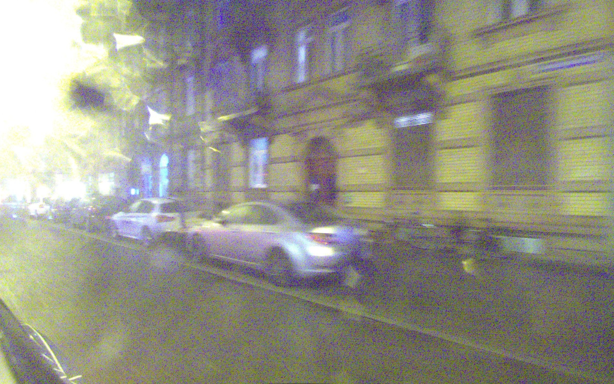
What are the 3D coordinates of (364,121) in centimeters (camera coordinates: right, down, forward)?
(188, -205, 971)

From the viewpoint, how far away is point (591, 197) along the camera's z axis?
634 cm

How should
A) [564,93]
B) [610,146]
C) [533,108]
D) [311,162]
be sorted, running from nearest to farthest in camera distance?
[610,146] < [564,93] < [533,108] < [311,162]

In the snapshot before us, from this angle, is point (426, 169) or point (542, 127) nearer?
point (542, 127)

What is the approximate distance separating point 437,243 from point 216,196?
10.2 meters

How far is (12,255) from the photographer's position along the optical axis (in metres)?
8.00

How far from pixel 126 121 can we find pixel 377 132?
19.6m

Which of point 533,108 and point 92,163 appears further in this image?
point 92,163

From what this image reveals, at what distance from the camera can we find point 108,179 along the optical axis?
1052 inches

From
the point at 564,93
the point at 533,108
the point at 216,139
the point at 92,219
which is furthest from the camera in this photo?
the point at 216,139

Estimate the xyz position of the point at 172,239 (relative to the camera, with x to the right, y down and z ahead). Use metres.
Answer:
(-3.63, 1.33, 8.91)

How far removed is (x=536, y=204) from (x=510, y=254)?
1.19 metres

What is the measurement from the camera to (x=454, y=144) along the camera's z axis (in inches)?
314

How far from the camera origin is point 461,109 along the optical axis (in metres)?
7.89

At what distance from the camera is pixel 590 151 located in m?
6.34

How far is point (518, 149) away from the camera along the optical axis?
724 cm

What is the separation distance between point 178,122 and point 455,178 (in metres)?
14.5

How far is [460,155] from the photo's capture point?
7.92 meters

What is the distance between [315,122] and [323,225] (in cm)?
647

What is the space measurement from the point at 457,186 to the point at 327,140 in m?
4.56

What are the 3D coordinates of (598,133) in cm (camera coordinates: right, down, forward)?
(580, -108, 626)

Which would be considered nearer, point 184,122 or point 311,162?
point 311,162

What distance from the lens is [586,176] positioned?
20.8ft
